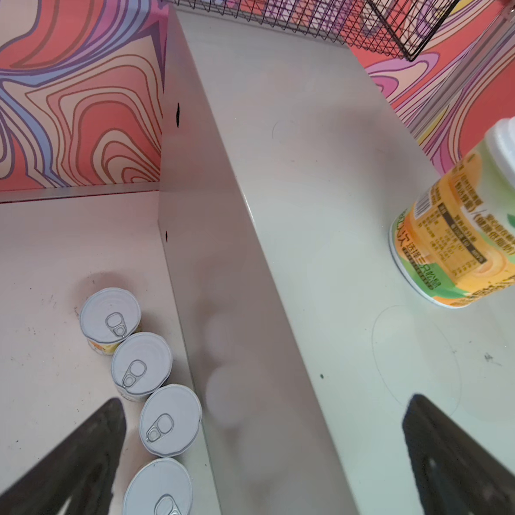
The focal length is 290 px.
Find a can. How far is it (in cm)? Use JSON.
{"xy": [140, 367], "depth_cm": 37.8}
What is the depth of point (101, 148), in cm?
51.8
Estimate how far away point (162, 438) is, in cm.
35.0
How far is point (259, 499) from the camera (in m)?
0.23
